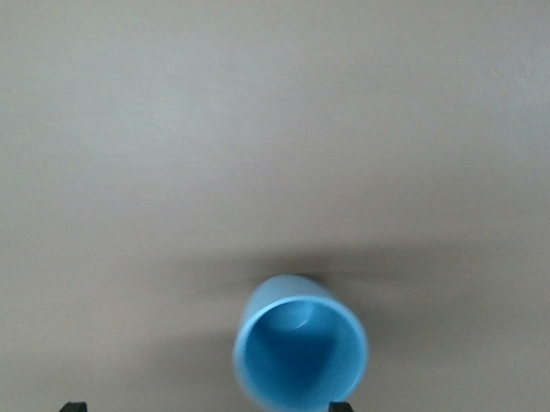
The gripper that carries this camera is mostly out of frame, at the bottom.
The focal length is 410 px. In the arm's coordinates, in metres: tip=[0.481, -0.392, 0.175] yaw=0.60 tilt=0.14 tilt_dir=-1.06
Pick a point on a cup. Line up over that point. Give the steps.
Cup: pixel (300, 358)
Spot straight below the gripper: (224, 282)
Offset right in the image ≈ 0.058 m
Offset up in the image ≈ -0.047 m
Image right, in the arm's axes = (cos(yaw), sin(yaw)) = (cos(0.60), sin(0.60)) = (0.825, 0.565)
Image up, in the arm's axes = (-sin(yaw), cos(yaw)) = (-0.565, 0.825)
Move = offset right × image right + offset up × image up = 0.058 × (0.825, 0.565) + (-0.047) × (-0.565, 0.825) = (0.074, -0.006) m
New position = tip + move = (0.481, -0.392) + (0.074, -0.006) = (0.555, -0.398) m
Distance to move = √(0.074² + (-0.006)²) = 0.074 m
Lined up before the move (within 0.02 m)? 0.074 ≥ 0.02, so no
